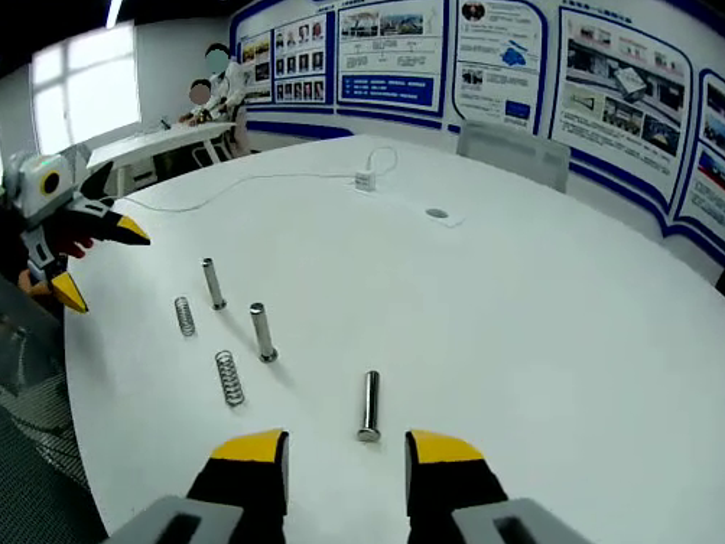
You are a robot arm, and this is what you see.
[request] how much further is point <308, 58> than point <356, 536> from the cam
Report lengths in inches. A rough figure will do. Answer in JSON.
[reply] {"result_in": 101}
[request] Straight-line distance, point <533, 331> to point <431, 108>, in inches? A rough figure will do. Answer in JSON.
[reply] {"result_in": 92}
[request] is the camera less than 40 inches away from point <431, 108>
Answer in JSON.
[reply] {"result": false}
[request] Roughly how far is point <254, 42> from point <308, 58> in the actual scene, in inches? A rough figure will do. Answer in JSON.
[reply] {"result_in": 50}
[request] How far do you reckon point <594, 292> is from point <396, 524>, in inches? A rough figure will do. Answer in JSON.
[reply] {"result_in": 17}
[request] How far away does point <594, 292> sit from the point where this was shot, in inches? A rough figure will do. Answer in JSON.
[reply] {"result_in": 14}
